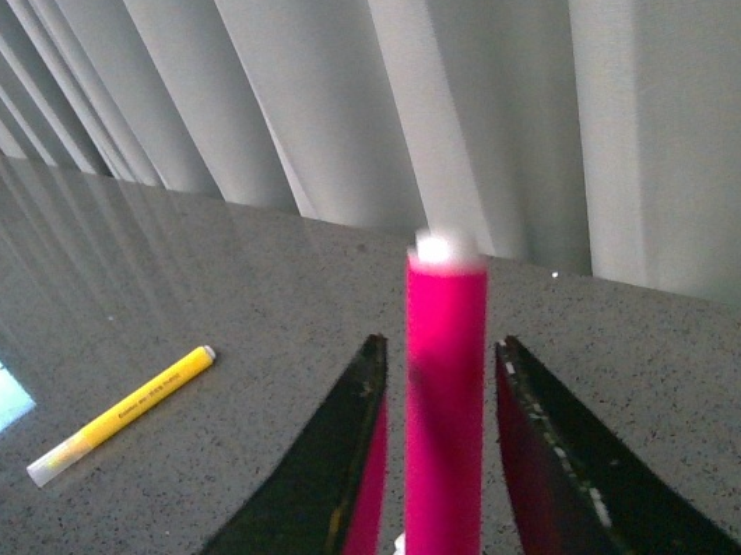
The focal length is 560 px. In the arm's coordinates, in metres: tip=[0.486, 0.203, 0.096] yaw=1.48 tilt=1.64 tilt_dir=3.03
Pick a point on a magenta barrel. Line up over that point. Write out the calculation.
Magenta barrel: at (443, 414)
Where the gripper would land: (426, 351)
Gap right in the image ≈ 0.001 m
Gap up in the image ≈ -0.009 m
Image right, in the arm's axes = (cos(yaw), sin(yaw)) = (cos(1.48), sin(1.48)) = (0.091, 0.996)
Image up, in the arm's axes = (-sin(yaw), cos(yaw)) = (-0.996, 0.091)
Move = gap right · image right + gap up · image up = 0.001 · (0.091, 0.996) + (-0.009) · (-0.996, 0.091) = (0.009, 0.000) m
Goal = tip + move = (0.486, 0.203) + (0.009, 0.000) = (0.495, 0.203) m
Distance to move = √(0.009² + 0.000²) = 0.009 m
Lined up before moving (within 0.02 m)? 0.009 < 0.02, so yes
